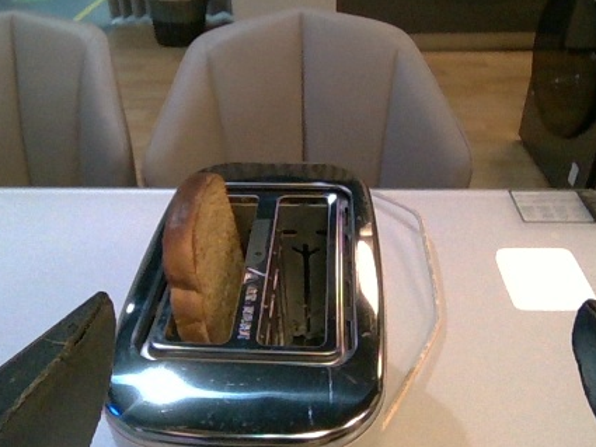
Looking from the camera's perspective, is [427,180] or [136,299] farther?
[427,180]

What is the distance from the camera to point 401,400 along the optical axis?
49.1 centimetres

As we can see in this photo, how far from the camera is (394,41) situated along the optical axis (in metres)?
0.858

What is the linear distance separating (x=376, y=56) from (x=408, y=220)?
1.002 ft

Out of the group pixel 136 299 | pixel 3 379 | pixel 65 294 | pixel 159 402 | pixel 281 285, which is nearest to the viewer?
pixel 3 379

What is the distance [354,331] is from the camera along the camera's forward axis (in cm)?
30.6

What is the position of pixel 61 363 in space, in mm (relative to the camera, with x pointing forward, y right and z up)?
(81, -34, -20)

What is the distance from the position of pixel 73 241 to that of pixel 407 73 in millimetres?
538

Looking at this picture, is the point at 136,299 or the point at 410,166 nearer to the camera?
the point at 136,299

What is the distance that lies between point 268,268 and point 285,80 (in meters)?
0.599

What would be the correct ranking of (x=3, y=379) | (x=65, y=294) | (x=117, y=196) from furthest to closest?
(x=117, y=196) → (x=65, y=294) → (x=3, y=379)

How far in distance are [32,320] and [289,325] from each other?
11.36 inches

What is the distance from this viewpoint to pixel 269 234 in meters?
0.384

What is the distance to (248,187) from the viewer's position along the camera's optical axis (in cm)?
42.0

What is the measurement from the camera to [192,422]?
267mm

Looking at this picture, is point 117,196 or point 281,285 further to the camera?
point 117,196

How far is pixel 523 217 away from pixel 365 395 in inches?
19.77

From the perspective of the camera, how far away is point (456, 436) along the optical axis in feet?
1.529

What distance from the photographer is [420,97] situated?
2.759 ft

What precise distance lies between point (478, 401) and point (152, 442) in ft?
1.056

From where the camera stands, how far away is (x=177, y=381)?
0.282 metres

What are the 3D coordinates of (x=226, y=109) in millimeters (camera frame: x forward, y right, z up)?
(881, -114, 181)

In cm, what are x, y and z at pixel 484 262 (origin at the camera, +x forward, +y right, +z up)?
(63.7, 21.2, -4.4)
